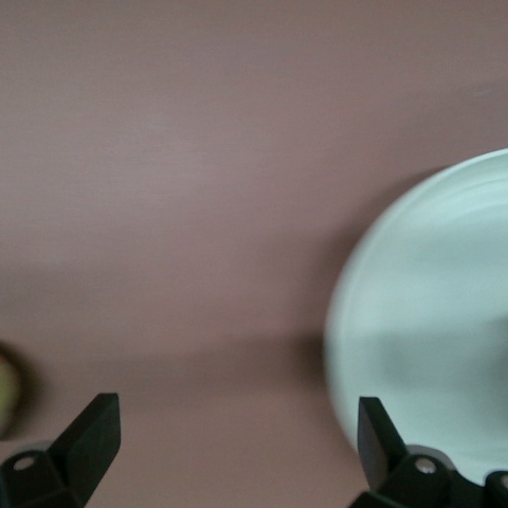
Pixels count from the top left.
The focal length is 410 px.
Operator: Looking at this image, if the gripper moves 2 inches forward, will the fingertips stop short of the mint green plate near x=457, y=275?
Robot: Yes.
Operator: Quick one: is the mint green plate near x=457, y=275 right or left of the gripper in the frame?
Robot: Right.
